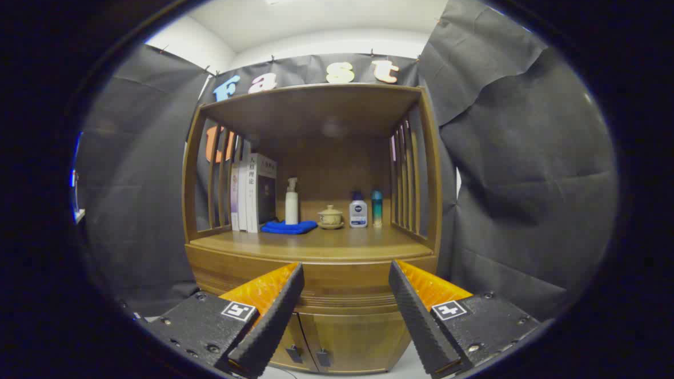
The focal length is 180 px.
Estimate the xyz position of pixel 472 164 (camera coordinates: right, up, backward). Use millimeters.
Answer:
(612, 133, -660)

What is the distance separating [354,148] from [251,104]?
0.429m

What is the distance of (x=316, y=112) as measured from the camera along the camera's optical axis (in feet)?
1.454

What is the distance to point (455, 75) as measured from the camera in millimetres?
590

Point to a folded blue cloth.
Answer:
(288, 227)

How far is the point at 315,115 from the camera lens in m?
0.460

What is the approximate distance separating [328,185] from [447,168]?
65.8 cm

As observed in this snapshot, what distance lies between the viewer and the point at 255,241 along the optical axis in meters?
0.407

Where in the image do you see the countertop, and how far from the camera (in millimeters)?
(314,243), 413 millimeters

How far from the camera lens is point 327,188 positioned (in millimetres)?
683

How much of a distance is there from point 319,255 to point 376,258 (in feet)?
0.346

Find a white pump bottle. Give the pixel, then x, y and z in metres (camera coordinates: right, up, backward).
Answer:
(291, 203), at (-0.159, -0.055, -0.629)

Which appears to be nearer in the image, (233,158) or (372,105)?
(372,105)

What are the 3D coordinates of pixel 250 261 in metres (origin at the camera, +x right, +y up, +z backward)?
(-0.166, -0.155, -0.295)

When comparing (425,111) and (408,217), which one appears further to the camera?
(408,217)

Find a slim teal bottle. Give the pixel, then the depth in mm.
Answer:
(377, 207), 637 mm

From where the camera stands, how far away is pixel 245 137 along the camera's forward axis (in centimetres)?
59.6

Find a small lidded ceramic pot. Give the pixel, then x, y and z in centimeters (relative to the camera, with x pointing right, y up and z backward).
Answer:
(331, 217), at (-2.0, -10.5, -59.3)

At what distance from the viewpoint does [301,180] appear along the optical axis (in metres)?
0.688

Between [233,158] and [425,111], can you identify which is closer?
[425,111]

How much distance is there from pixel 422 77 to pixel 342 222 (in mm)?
1171

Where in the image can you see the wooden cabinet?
(314,154)

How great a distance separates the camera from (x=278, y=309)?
7.7 centimetres
